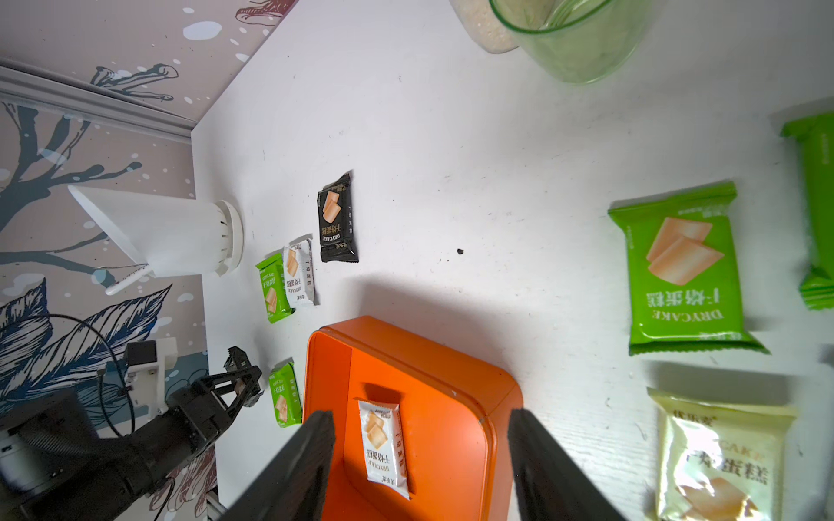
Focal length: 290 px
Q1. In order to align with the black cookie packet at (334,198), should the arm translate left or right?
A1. Left, judging by the image.

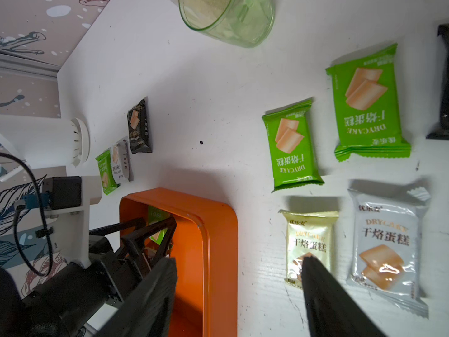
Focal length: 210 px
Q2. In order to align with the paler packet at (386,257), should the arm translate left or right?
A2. Right, judging by the image.

